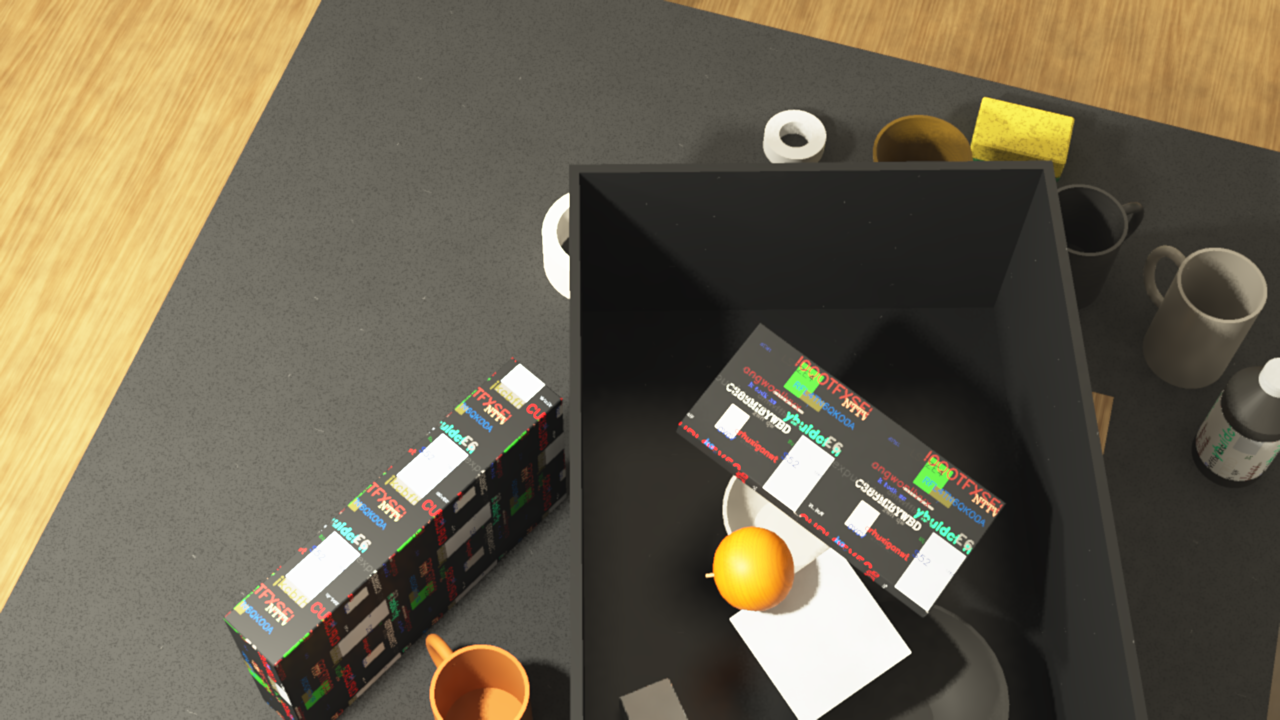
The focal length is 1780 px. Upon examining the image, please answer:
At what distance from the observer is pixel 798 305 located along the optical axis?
1.646 metres

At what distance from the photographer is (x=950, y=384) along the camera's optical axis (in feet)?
5.298

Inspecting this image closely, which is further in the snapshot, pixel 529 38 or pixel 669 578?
pixel 529 38

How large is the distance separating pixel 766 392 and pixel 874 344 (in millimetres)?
252

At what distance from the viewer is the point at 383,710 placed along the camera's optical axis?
4.776 feet

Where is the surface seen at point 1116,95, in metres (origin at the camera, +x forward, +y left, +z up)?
(2.819, -0.755, 0.419)

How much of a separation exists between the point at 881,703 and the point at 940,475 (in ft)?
0.662

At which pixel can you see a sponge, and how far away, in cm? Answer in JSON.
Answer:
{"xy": [1021, 134], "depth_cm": 172.2}

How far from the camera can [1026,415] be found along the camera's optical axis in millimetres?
1537

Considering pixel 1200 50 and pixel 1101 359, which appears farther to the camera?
pixel 1200 50

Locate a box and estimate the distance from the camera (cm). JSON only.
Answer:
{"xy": [405, 549], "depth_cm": 134.2}

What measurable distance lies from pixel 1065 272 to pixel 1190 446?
0.273m

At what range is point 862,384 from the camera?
1.613 meters

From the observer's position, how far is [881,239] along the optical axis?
155.5 centimetres

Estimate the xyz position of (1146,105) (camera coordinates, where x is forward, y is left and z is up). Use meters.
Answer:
(2.810, -0.799, 0.402)

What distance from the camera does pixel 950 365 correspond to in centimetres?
162.5

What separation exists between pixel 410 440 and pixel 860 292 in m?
0.430

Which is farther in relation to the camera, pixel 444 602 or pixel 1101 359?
pixel 1101 359

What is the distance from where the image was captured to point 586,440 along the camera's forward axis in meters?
1.580
